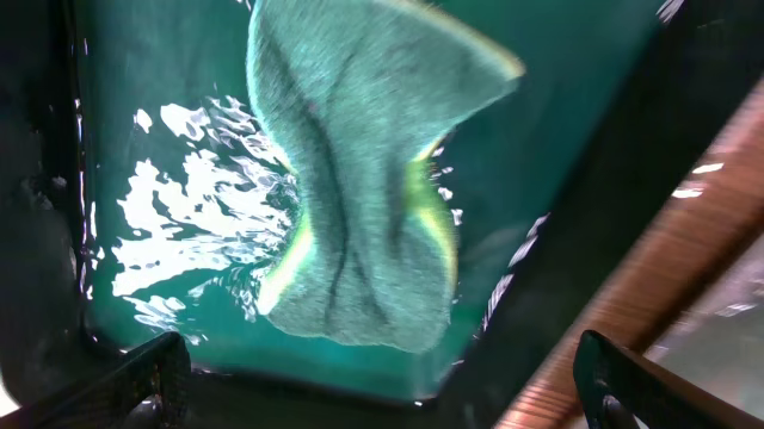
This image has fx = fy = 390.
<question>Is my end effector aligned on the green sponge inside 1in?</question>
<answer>no</answer>
